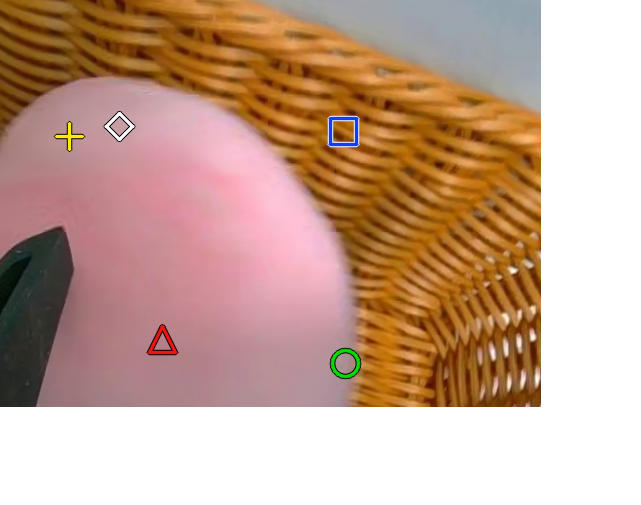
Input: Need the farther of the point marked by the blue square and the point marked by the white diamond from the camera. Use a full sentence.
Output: Seen from the camera, of the point marked by the blue square and the point marked by the white diamond the further one is the point marked by the blue square.
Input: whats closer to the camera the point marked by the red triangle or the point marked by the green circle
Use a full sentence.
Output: Of the point marked by the red triangle and the point marked by the green circle, the shallower in depth is the point marked by the red triangle.
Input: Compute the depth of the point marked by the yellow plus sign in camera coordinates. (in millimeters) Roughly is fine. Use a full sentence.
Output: The depth of the point marked by the yellow plus sign is 151 millimetres.
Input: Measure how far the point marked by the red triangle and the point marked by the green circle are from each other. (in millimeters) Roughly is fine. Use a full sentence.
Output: distance from the point marked by the red triangle to the point marked by the green circle is roughly 45 millimetres
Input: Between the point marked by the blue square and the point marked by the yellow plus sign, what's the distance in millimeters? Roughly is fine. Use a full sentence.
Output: The Euclidean distance from the point marked by the blue square to the point marked by the yellow plus sign measures 79 millimetres.
